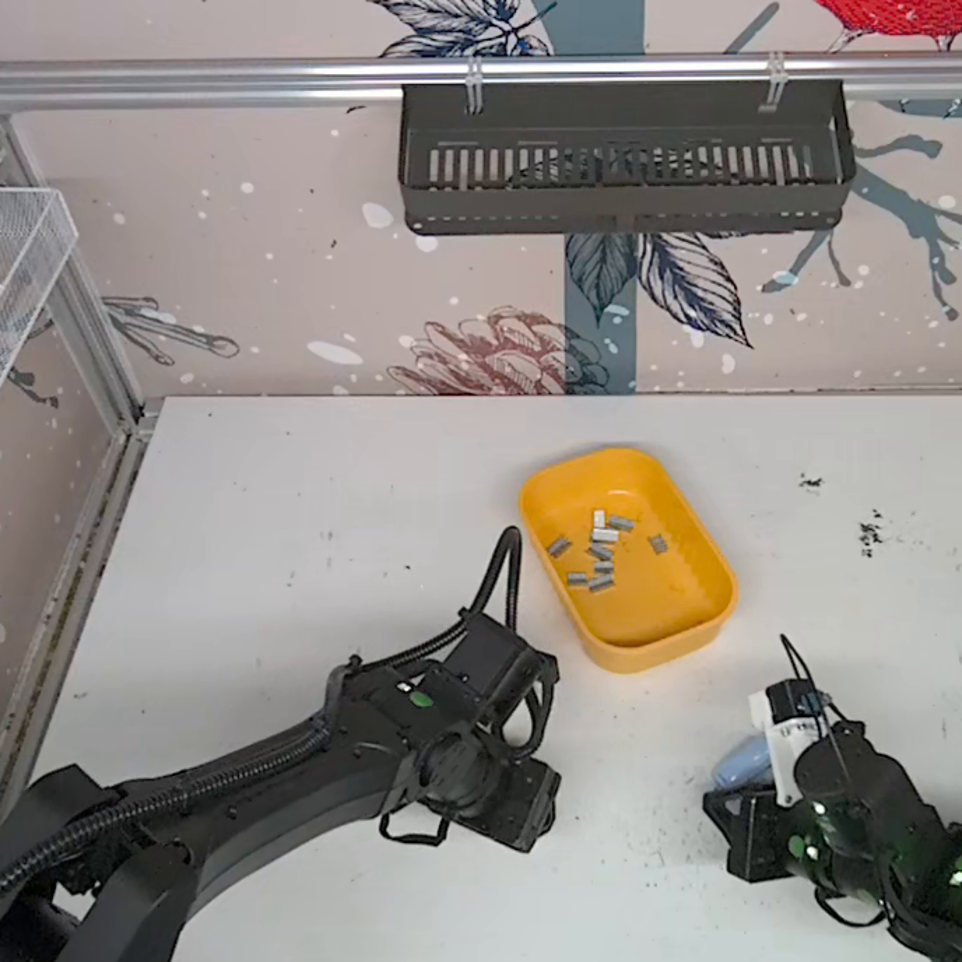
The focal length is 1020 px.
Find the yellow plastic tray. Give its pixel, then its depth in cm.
(634, 575), 107.6 cm
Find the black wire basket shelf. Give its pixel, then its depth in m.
(513, 165), 1.080 m
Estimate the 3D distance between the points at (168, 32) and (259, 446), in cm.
46.4
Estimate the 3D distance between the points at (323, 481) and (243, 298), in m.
0.228
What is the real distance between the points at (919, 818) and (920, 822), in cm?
0.3
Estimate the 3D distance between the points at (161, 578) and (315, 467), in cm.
21.6
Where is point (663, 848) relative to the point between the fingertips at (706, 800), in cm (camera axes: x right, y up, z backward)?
-3.3, -5.2, -3.3
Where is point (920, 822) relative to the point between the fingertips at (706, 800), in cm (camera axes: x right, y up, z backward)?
11.1, 4.5, 19.3
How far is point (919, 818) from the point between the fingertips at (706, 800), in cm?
22.8
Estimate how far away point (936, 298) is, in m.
1.178
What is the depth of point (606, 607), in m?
1.038
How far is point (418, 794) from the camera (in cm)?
64.8
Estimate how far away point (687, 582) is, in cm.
105.9
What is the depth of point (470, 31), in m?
0.945
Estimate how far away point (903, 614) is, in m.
1.065
